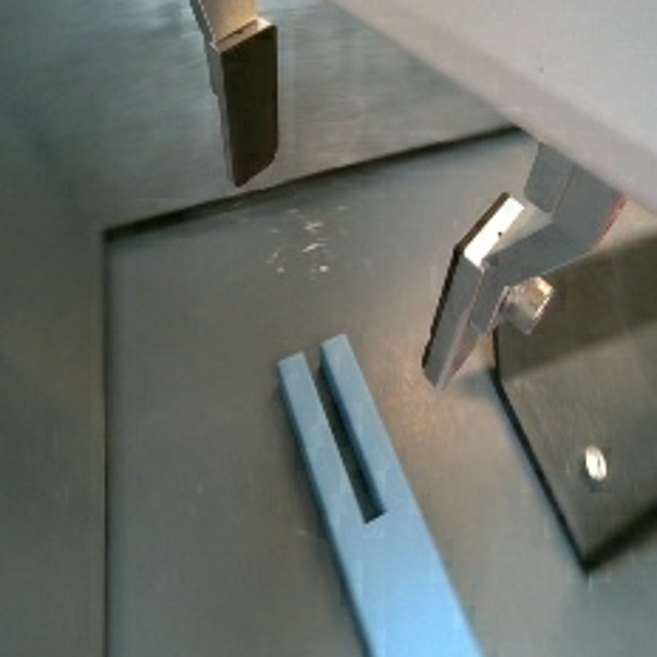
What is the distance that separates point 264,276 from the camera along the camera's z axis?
27.8cm

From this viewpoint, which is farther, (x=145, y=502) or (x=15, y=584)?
(x=145, y=502)

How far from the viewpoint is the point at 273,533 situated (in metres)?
0.206

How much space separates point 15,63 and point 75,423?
175mm

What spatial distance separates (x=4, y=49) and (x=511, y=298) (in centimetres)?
30.3

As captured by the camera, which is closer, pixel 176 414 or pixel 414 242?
pixel 176 414

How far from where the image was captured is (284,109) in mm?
299

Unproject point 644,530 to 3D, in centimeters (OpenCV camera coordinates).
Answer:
(14.5, 7.0, 20.7)

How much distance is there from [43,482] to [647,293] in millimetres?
316

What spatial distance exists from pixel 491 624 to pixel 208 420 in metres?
0.151

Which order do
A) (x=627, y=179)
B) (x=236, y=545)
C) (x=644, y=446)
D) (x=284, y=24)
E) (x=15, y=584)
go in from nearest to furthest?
1. (x=627, y=179)
2. (x=15, y=584)
3. (x=236, y=545)
4. (x=644, y=446)
5. (x=284, y=24)

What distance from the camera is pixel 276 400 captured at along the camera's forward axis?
0.238 meters

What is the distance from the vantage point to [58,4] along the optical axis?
0.259 meters

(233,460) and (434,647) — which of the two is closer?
(434,647)

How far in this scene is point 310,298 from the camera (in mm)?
271

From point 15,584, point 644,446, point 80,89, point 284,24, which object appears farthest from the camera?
point 284,24

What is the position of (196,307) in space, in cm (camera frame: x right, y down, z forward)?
(-8.0, -1.0, 26.5)

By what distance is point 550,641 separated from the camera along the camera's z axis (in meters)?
0.190

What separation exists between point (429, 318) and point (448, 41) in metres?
0.203

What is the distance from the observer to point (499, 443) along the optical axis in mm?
231

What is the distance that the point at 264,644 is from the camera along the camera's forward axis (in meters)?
0.184

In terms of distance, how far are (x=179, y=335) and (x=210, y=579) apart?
0.106 meters

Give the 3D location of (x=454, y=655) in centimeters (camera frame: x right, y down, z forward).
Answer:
(4.9, 9.6, 17.2)
